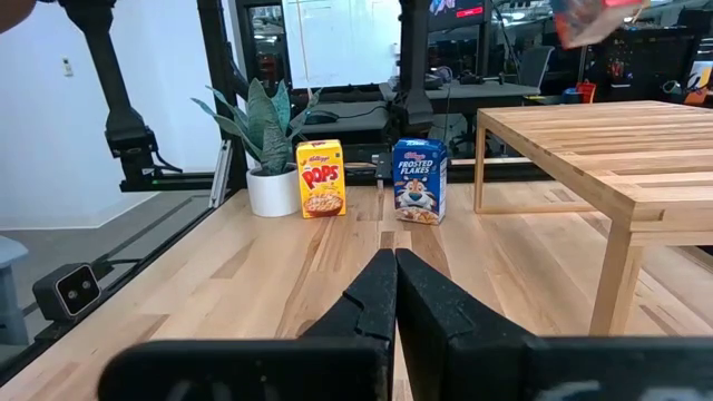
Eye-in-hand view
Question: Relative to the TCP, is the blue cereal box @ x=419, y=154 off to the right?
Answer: Yes.

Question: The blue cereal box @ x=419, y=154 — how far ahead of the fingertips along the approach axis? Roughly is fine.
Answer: That'd be 44cm.

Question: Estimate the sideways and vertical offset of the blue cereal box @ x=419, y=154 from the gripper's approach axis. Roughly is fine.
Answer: It's 7cm right and 7cm down in the gripper's frame.

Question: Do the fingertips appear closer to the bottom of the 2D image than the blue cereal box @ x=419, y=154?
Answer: Yes.

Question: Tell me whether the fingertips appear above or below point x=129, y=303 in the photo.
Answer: The fingertips appear above point x=129, y=303 in the photo.

